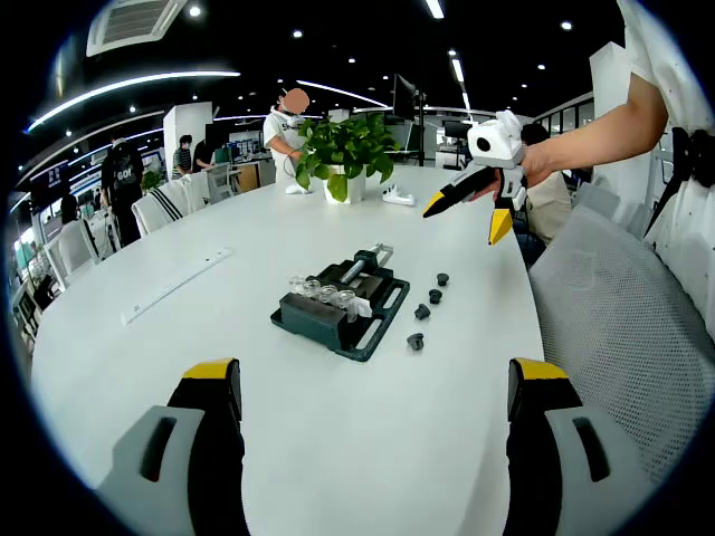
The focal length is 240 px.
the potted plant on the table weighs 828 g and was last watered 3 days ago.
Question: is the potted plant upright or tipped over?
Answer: upright

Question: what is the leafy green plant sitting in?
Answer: a white pot

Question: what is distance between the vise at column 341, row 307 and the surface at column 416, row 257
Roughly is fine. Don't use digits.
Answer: two hundred twenty-four millimetres

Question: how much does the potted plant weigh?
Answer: 828 g

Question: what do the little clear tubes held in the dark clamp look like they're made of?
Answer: they look like clear glass or plastic.

